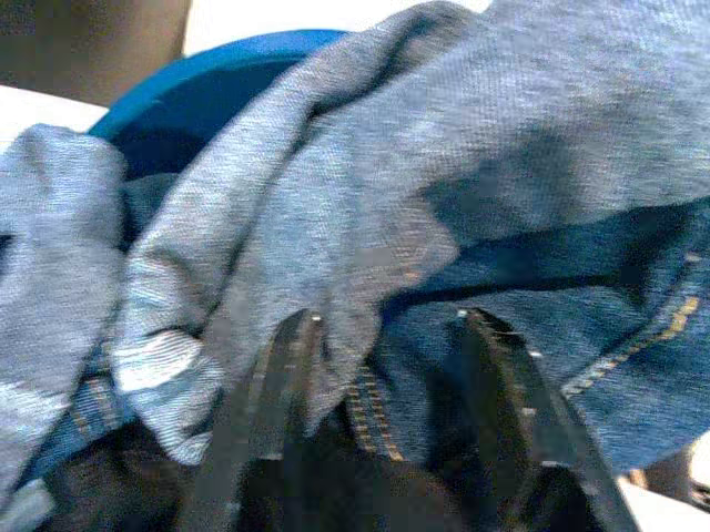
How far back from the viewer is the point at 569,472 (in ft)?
0.219

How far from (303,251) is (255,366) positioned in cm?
4.3

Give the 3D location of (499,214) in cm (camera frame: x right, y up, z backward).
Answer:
(3.2, 1.2, -10.3)

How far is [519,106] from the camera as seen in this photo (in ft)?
0.269

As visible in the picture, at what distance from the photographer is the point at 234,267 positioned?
134 millimetres

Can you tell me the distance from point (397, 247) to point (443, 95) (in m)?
0.034

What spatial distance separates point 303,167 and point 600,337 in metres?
0.088

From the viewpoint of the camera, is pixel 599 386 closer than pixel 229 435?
No

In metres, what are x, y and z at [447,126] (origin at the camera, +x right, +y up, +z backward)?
(0.017, 0.027, -0.088)

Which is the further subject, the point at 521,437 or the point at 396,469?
the point at 396,469

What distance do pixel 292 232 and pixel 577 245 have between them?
0.073 meters

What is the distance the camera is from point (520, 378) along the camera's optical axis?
82mm

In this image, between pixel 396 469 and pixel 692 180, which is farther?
pixel 396 469

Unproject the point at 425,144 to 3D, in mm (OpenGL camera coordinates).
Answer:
(14, 24, -91)

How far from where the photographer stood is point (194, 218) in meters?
0.126

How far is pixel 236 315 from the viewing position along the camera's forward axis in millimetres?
129

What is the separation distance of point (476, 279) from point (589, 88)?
0.060m

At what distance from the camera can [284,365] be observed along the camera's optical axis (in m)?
0.085

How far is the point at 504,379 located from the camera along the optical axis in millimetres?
83

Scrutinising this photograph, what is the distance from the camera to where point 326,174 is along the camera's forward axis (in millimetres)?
117

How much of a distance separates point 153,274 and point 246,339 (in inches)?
1.20
